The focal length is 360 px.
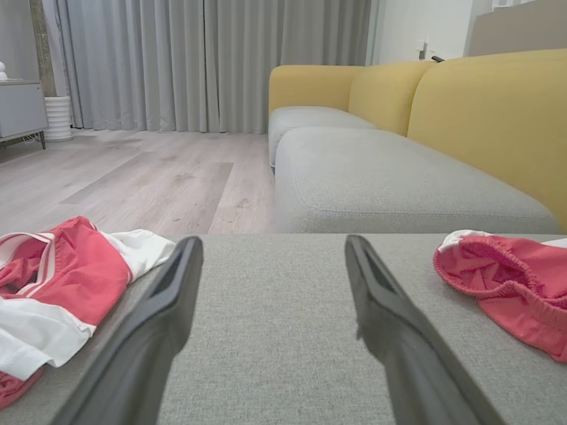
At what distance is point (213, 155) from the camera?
2704 mm

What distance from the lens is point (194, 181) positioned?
2.037 m

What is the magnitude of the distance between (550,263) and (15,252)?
498mm

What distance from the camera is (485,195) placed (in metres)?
0.772

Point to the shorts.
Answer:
(564, 298)

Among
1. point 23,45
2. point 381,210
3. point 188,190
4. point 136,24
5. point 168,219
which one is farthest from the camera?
point 136,24

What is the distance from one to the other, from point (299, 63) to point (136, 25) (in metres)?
1.641

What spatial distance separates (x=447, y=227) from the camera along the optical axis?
710 mm

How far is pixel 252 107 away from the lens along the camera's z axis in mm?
3742

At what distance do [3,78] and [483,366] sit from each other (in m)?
3.247

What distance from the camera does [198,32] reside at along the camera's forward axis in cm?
348.0

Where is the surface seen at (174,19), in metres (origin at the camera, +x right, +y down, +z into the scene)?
(-1.057, -1.878, 3.425)

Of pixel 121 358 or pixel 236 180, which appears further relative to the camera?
pixel 236 180

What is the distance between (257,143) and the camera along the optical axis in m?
3.256

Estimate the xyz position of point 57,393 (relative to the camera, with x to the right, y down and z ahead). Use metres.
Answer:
(-0.148, 0.119, 0.223)

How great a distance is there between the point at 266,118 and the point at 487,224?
3.296 metres

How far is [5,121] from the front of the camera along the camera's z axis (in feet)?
7.267

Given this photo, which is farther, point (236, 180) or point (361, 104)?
point (361, 104)
